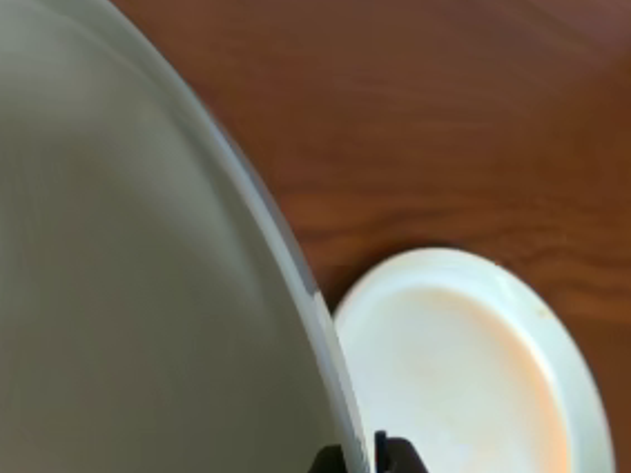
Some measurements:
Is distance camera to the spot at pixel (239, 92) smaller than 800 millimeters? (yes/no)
yes
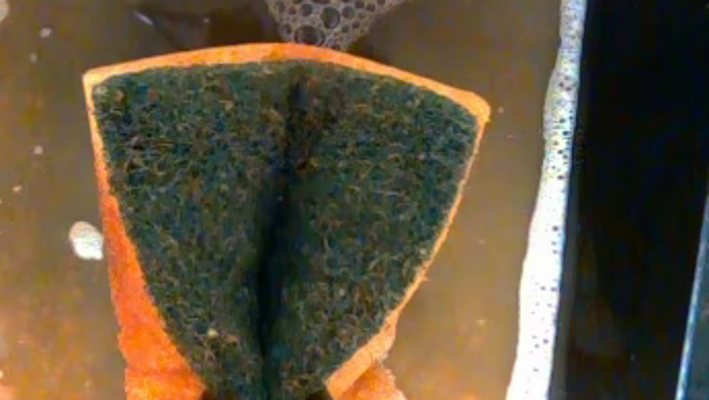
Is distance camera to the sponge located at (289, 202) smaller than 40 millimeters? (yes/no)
no
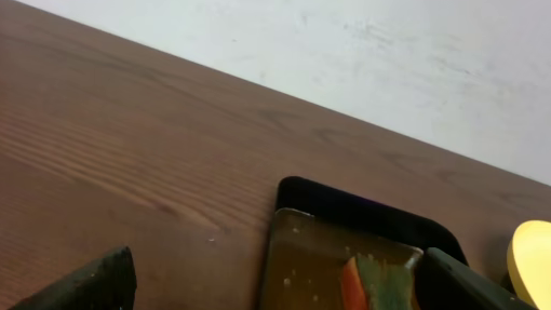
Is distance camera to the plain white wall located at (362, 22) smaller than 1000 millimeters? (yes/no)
yes
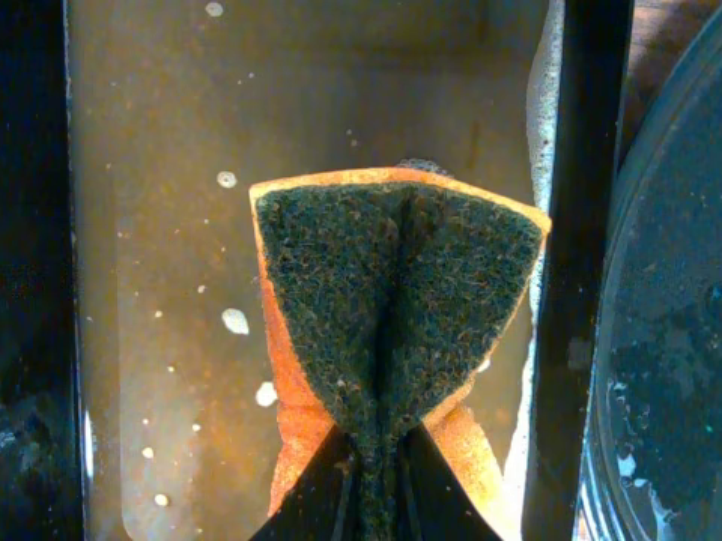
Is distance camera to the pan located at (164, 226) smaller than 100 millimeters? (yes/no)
no
